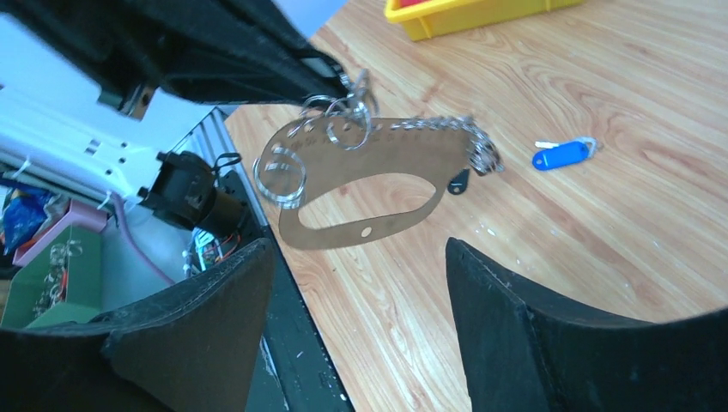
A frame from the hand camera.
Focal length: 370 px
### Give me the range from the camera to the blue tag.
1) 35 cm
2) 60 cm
1) 35 cm

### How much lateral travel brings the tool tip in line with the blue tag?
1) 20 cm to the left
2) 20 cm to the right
2) 20 cm to the right

